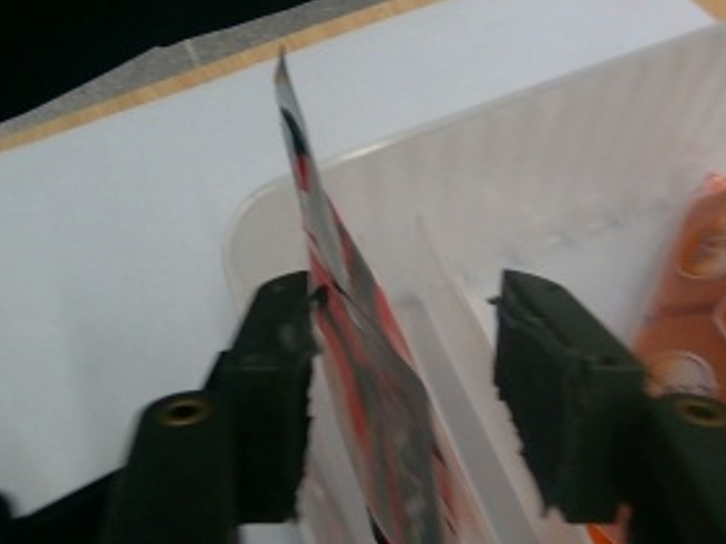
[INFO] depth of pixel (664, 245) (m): 0.254
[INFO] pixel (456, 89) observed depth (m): 0.320
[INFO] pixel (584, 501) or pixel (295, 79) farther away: pixel (295, 79)
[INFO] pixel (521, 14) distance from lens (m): 0.346
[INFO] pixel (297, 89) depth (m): 0.330
